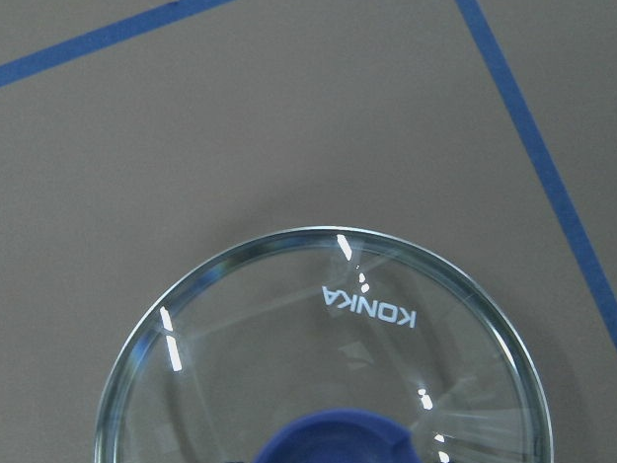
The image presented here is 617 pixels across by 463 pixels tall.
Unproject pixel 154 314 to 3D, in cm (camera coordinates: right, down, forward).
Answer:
(-6.8, 3.7, 20.3)

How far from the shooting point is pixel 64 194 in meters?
0.21

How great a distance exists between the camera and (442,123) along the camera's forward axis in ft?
0.74

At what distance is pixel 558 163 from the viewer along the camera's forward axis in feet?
0.74

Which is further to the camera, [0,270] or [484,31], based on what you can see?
[484,31]

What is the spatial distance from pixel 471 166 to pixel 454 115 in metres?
0.03

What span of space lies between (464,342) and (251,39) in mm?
176

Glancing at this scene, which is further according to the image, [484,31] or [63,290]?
[484,31]

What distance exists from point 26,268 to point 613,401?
0.28m

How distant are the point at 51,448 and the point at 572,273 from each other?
25.6 centimetres

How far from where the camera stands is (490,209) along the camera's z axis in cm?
22.3

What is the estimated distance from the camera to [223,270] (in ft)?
0.68

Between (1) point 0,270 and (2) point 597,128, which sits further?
(2) point 597,128

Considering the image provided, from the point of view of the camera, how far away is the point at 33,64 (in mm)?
218

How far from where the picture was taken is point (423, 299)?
0.695 ft

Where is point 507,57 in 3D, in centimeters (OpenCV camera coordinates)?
(10.0, -8.7, 23.1)

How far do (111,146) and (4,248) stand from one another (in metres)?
0.07

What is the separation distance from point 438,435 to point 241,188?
14.5 cm

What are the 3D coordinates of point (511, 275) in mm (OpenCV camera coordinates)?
(98, 21, 221)

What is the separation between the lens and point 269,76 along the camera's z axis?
0.22m

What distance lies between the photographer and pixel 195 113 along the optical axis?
0.723 ft
